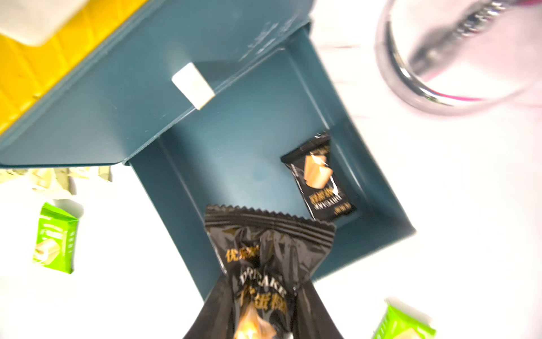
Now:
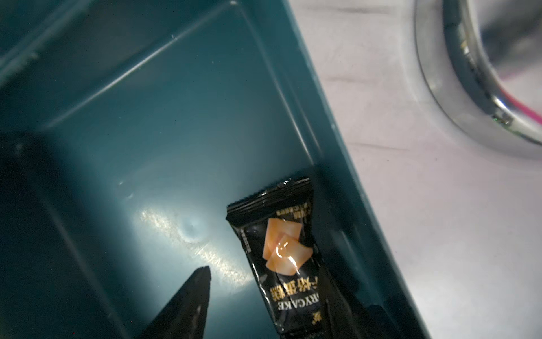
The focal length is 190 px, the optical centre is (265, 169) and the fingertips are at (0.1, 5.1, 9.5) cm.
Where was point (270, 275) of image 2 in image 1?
[309, 189]
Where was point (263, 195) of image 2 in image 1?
[300, 147]
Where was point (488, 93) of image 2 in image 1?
[417, 86]
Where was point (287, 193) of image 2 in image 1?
[315, 142]
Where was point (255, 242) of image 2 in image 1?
[299, 170]
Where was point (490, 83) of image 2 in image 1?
[416, 81]
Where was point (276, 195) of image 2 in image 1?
[308, 145]
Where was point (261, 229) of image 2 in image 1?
[302, 163]
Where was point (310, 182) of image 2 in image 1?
[328, 136]
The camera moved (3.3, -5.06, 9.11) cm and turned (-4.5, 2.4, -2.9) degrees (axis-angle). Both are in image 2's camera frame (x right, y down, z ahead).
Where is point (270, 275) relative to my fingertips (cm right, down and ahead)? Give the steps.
In image 1: (309, 189)
Lens distortion: small
With the camera's turn undone = (309, 189) rotated by (4.5, -2.4, 2.9) degrees = (300, 176)
Disparity in y = 176 - 275 = -99 px
Pixels from centre = 176 - 169 = 7 px
Depth = (focal length * move down - pixels from centre * move ahead) / disparity = (190 * (-5.06) - 7 * 9.11) / (-99) = (-961.4 - 63.77) / (-99) = -1025.17 / (-99) = 10.4 cm
Right of the camera ~ 0.2 cm
Down from the camera ~ 5.4 cm
From the fingertips = (right, down, depth) - fingertips = (0.2, 5.4, 10.4) - (0.1, 5.1, 9.5) = (0.1, 0.3, 0.9) cm
Would the fingertips close on that exact spot? maybe
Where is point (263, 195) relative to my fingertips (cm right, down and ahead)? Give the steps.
In image 1: (300, 147)
Lens distortion: small
With the camera's turn undone = (300, 147) rotated by (4.5, -2.4, 2.9) degrees = (294, 134)
Disparity in y = 134 - 195 = -61 px
Pixels from centre = 134 - 169 = -35 px
Depth = (focal length * move down - pixels from centre * move ahead) / disparity = (190 * (-5.06) - (-35) * 9.11) / (-61) = (-961.4 - (-318.85)) / (-61) = -642.55 / (-61) = 10.5 cm
Right of the camera = (x - centre x) * depth / focal length = (263 - 265) * 10.5 / 190 = -0.1 cm
Down from the camera = (y - centre y) * depth / focal length = (195 - 169) * 10.5 / 190 = 1.4 cm
From the fingertips = (right, down, depth) - fingertips = (-0.1, 1.4, 10.5) - (0.1, 5.1, 9.5) = (-0.2, -3.7, 1.0) cm
Would the fingertips close on that exact spot? no
